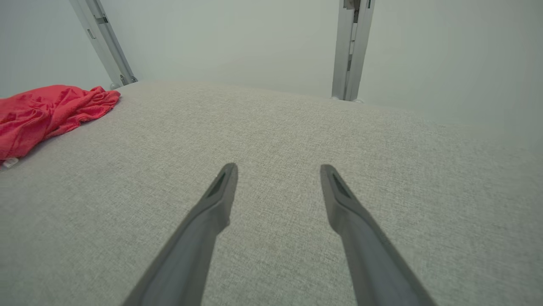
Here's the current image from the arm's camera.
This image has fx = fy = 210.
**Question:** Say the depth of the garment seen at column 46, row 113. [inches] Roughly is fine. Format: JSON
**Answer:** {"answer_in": 12}

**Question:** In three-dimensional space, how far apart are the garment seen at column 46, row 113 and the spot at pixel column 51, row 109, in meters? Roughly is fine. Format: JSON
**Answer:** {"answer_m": 0.03}

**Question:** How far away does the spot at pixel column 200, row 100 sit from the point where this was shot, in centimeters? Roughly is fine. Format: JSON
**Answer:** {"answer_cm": 37}

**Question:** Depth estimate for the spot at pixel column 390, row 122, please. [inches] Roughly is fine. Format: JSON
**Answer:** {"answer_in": 11}

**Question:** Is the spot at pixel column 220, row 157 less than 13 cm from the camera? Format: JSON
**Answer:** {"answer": false}

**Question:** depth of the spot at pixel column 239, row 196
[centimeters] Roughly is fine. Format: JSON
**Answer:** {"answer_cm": 19}

